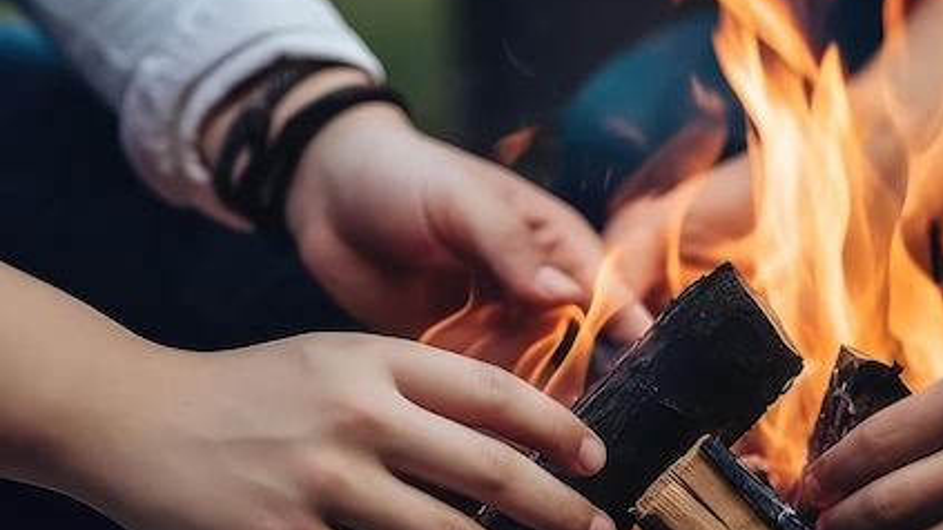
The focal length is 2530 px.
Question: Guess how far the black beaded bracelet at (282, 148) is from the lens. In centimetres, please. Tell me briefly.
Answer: It's 99.7 centimetres away.

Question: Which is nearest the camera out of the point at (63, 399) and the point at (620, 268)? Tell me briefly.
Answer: The point at (63, 399) is in front.

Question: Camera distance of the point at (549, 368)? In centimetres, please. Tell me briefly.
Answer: Somewhere near 89.9 centimetres.

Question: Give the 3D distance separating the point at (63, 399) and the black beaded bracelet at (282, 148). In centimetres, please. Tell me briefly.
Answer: About 26.5 centimetres.

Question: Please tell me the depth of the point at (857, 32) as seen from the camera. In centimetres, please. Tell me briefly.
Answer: About 114.5 centimetres.

